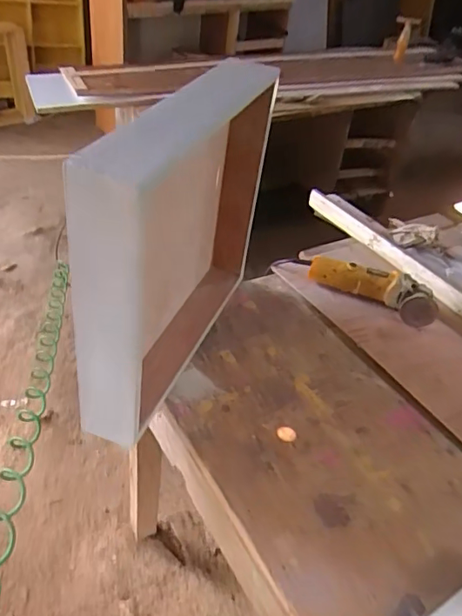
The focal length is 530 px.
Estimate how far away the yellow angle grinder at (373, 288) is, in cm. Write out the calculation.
Endpoints: (314, 257), (438, 314)
Actual size ≈ 30.4 cm
Apparent size = √((438 - 314)² + (314 - 257)²) = 136 px
Depth = focal length × actual size / apparent size = 530 × 30.4 / 136 = 118.5 cm
